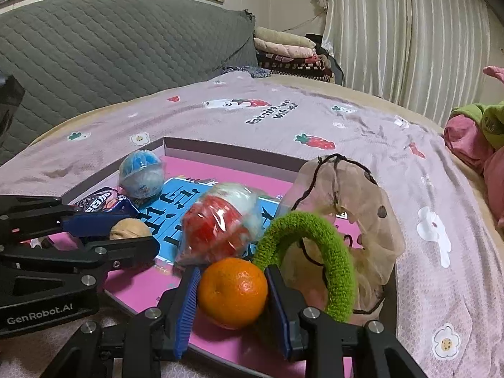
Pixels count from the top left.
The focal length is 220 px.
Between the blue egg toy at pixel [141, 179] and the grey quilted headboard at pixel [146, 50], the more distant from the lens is the grey quilted headboard.
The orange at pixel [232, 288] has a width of 3.4cm.
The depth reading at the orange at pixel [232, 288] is 9.8cm.
